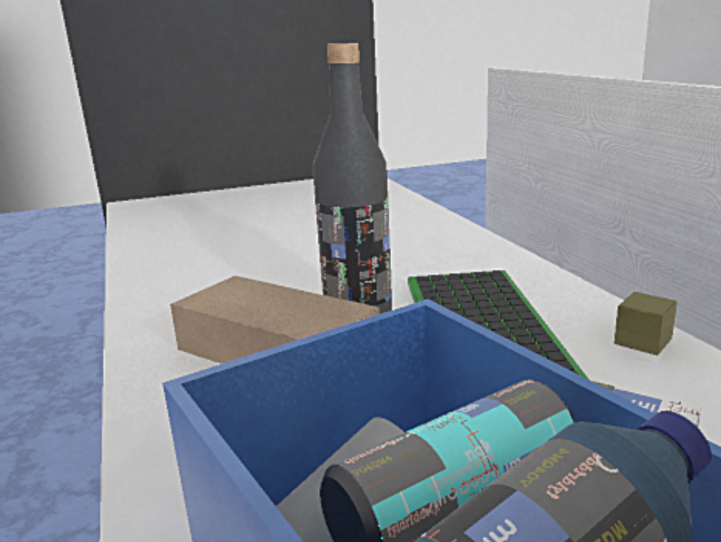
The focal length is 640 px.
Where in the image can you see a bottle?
(351, 193)

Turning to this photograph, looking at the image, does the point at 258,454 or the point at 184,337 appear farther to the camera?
the point at 184,337

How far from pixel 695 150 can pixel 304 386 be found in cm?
83.5

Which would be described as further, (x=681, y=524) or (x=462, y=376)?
(x=462, y=376)

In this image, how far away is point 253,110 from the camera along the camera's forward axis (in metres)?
1.374

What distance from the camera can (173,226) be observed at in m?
1.155

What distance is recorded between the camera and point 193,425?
1.148 feet

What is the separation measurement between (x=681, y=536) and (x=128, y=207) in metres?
1.226

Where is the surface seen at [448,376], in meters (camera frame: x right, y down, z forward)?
(0.066, 0.078, 0.476)

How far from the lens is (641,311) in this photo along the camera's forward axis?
0.622 m

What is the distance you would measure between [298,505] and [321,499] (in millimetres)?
63

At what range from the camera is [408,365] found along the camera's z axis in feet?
1.600

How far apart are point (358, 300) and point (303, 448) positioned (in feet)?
0.791

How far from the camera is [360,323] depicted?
1.498 feet

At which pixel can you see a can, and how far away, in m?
(433,471), 0.294 m

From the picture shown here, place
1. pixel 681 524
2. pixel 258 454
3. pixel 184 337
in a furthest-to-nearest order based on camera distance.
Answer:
pixel 184 337
pixel 258 454
pixel 681 524

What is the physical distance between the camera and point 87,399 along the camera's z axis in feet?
6.801

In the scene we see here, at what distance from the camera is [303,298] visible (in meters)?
0.675

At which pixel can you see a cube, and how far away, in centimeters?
(646, 323), 62.2 centimeters

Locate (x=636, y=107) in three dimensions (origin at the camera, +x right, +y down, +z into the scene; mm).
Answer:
(483, -286, 1095)
